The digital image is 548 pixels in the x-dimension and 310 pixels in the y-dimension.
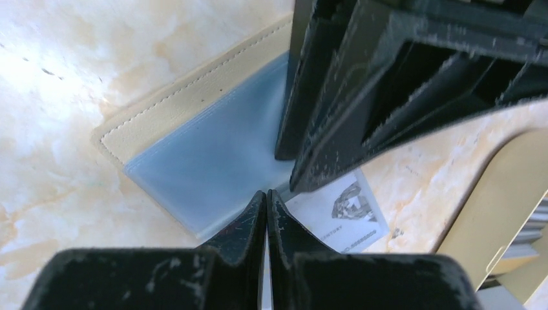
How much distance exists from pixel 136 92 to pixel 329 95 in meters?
0.080

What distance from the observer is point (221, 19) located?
0.116m

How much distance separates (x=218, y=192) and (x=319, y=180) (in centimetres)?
5.8

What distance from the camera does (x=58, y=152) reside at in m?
0.118

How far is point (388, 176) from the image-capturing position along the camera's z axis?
18.9 cm

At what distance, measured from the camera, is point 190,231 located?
156 millimetres

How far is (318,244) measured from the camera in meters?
0.078

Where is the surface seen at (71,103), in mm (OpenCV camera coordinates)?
(-82, -22, 111)

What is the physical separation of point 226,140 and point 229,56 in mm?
40

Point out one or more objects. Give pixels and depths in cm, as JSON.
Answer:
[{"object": "white printed credit card", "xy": [342, 216], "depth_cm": 16.4}, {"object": "tan stitched card holder", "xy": [187, 90], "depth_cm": 12.4}]

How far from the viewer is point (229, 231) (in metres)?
0.089

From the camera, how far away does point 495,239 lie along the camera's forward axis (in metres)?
0.201

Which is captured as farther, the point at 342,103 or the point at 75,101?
the point at 75,101

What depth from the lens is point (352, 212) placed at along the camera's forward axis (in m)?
0.167

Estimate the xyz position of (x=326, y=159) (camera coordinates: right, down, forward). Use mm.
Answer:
(21, 1, 113)

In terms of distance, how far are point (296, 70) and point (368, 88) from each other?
0.046 meters

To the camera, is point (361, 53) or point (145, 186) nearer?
point (361, 53)

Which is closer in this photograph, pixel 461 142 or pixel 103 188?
pixel 103 188
